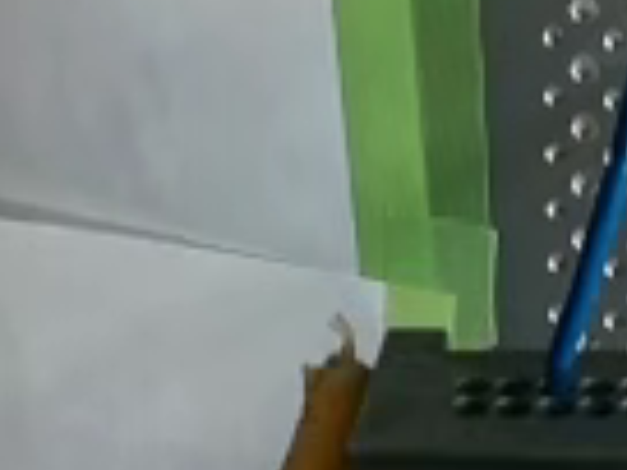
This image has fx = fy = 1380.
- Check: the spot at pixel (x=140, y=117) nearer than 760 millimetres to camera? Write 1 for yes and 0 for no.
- 1
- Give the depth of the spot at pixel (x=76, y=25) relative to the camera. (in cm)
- Approx. 51.2 centimetres
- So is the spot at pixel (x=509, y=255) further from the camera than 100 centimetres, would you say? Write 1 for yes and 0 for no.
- 0
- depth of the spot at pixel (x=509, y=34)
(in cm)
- Approx. 44.1 centimetres
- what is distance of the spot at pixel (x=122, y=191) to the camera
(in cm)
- Approx. 53.4 centimetres
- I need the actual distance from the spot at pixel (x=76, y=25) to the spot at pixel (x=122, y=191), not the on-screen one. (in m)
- Approx. 0.063 metres
